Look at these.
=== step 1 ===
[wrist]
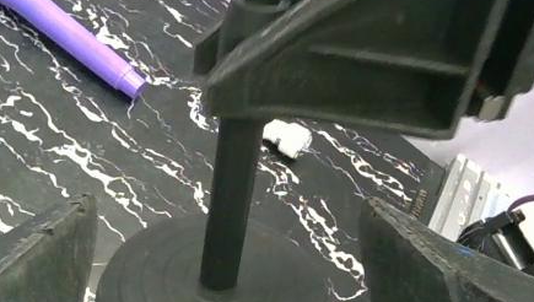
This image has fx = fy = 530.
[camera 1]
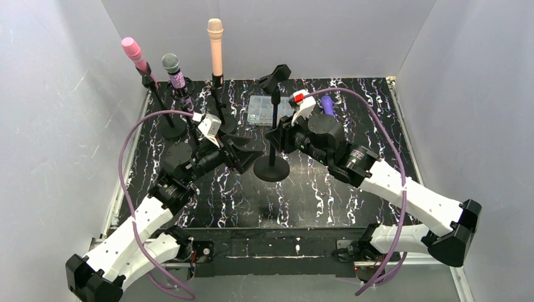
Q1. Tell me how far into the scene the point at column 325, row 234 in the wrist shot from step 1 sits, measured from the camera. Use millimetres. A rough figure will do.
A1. 594

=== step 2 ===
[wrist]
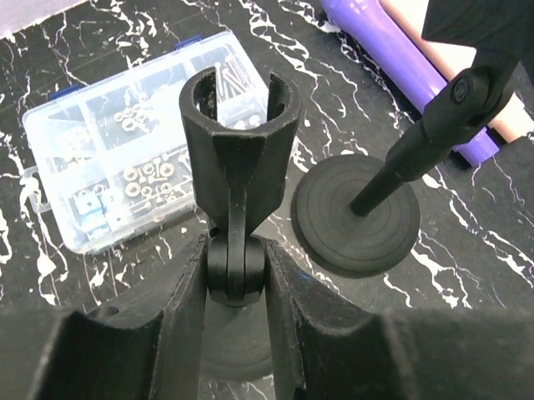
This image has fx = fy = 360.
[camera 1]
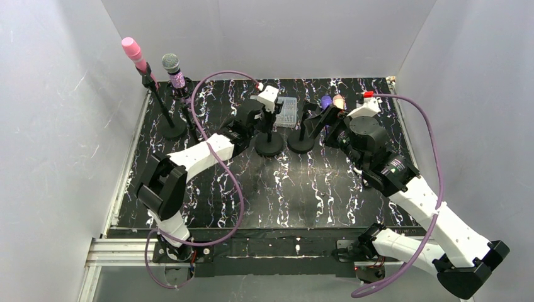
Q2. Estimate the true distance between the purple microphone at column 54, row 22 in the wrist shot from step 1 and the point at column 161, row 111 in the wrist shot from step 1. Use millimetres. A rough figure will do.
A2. 151

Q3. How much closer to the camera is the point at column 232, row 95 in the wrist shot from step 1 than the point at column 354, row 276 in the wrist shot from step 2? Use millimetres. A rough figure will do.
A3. 142

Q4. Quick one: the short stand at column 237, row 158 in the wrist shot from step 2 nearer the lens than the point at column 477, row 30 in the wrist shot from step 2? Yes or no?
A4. yes

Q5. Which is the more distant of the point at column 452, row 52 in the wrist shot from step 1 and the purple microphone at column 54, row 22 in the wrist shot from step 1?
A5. purple microphone at column 54, row 22 in the wrist shot from step 1

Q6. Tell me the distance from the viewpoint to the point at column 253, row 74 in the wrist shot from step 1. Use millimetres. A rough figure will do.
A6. 164

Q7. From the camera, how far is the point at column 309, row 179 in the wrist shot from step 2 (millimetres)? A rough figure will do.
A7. 321

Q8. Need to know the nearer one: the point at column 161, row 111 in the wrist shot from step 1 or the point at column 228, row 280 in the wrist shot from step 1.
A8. point at column 228, row 280 in the wrist shot from step 1

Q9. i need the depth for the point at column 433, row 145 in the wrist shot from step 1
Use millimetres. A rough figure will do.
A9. 815

